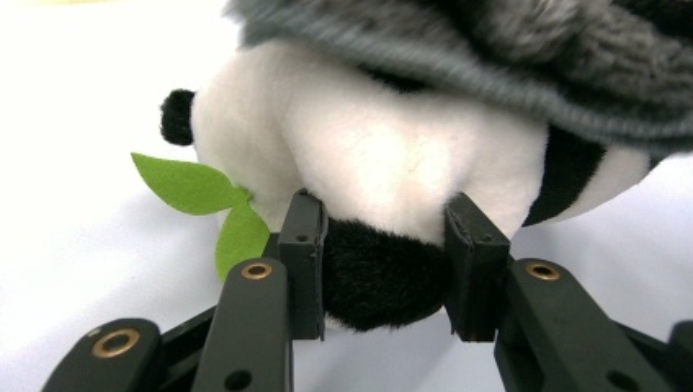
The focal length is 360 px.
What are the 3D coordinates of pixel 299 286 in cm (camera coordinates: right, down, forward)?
(-1.0, 1.9, 7.7)

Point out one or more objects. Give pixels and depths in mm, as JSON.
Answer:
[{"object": "panda", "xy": [380, 286], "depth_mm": 84}]

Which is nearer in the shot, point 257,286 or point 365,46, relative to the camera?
point 257,286

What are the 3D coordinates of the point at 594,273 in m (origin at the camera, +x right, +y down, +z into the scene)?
(0.156, 0.049, 0.222)

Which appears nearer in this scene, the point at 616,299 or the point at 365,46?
the point at 365,46

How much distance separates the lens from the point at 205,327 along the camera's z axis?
68 mm

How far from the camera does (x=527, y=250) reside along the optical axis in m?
0.22

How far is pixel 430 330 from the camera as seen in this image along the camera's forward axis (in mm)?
164

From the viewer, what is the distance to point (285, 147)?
10.3 cm

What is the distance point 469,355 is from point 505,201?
0.09 metres

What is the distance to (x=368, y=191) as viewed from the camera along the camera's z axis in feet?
0.29

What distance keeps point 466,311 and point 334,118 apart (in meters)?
0.07

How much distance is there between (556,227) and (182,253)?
0.23m

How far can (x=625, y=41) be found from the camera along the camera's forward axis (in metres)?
0.09

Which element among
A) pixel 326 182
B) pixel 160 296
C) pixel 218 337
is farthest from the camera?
pixel 160 296

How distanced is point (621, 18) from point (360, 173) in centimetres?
7.8

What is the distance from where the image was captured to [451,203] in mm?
92

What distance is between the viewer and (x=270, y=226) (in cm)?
13.6
